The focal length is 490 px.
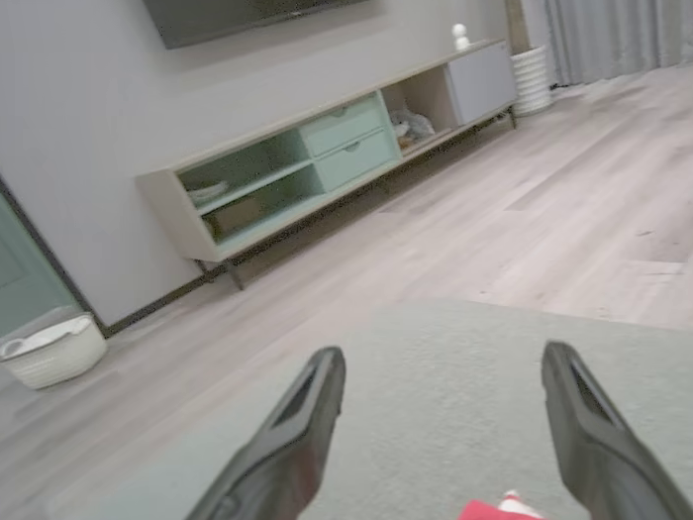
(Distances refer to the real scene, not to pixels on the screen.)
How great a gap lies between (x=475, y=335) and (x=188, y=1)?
2.08m

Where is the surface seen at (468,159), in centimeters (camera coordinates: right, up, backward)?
(64.8, 53.1, -260.5)

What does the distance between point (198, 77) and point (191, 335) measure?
107.4cm

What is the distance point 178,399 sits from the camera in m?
1.37

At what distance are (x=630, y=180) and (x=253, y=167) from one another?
1.51 m

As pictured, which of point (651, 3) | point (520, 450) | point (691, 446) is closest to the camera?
point (691, 446)

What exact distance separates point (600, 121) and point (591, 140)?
1.191 feet

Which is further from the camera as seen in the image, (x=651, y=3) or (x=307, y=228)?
(x=651, y=3)

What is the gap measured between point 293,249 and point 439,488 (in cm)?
206.3

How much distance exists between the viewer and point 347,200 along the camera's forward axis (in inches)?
107.47

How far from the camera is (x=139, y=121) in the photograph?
6.829 ft

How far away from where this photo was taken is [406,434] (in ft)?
1.00

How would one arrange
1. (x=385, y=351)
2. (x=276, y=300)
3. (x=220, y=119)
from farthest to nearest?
(x=220, y=119) > (x=276, y=300) > (x=385, y=351)

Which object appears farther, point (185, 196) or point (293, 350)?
point (185, 196)

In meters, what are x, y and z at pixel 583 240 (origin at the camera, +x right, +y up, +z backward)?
(0.646, 0.060, -1.270)

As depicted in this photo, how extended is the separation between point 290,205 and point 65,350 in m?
0.98

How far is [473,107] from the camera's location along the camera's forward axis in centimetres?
262.1

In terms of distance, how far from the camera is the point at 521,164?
2.15 metres

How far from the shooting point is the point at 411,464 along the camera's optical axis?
275mm

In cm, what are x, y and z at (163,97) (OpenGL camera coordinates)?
(-69.3, 62.0, -213.0)

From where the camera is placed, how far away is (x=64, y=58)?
6.384 feet

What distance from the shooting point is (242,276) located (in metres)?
2.18

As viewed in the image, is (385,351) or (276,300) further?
(276,300)
